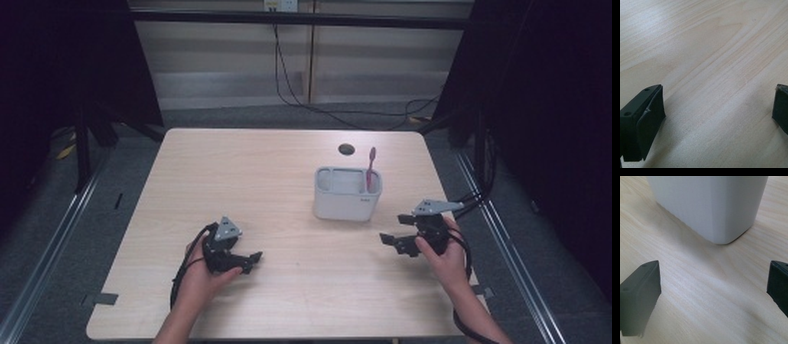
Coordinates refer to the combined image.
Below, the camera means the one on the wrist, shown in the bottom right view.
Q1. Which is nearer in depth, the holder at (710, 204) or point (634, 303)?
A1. point (634, 303)

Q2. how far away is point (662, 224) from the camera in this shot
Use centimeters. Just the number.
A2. 19.9

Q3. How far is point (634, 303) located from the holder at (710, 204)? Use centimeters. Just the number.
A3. 9.5

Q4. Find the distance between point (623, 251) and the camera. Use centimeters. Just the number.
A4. 17.7

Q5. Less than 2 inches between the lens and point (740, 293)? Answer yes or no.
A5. no

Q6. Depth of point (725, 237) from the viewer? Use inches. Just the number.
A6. 6.2

